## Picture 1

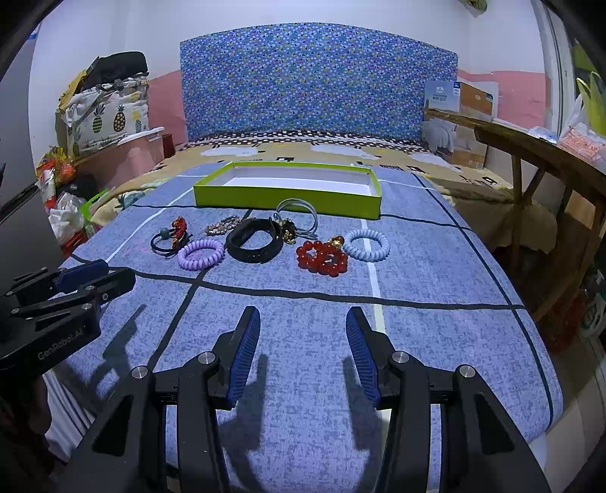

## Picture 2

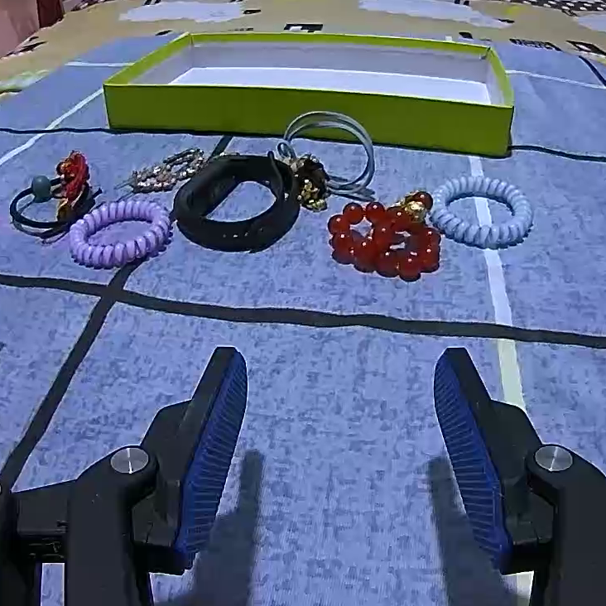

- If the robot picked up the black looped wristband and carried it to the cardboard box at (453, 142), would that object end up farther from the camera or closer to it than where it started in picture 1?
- farther
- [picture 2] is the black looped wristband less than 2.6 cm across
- no
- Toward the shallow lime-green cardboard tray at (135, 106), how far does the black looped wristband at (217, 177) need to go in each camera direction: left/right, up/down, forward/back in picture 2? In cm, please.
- 7.8 cm to the left, 5.9 cm up, 7.1 cm forward
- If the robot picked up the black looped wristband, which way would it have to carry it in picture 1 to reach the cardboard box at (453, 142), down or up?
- up
